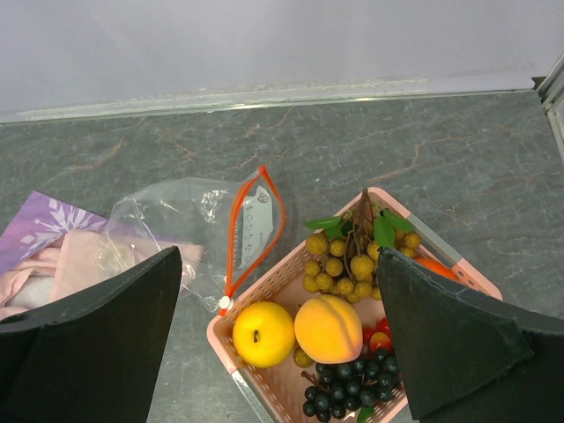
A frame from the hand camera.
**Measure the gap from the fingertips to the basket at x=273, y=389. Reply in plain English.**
Close to 36.8 centimetres.

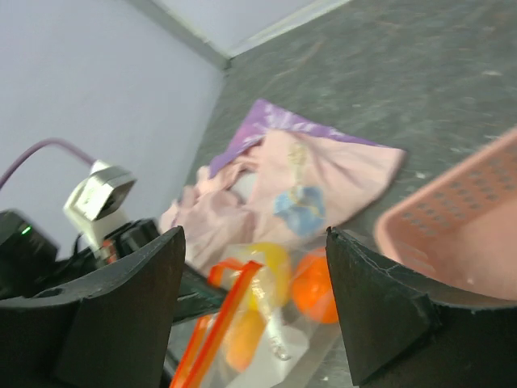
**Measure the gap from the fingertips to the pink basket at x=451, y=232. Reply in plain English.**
Close to 24.1 centimetres.

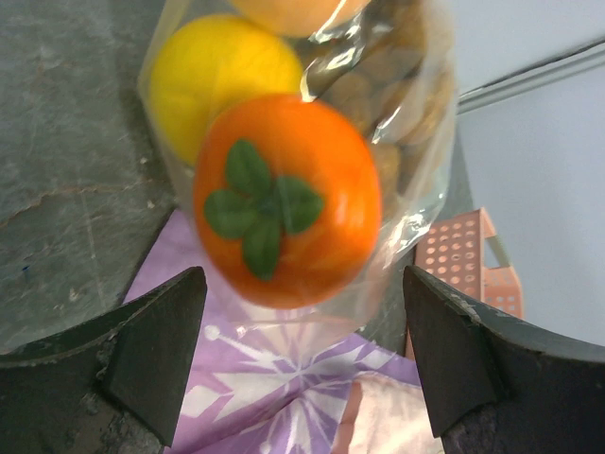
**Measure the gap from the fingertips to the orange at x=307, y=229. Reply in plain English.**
Close to 3.4 centimetres.

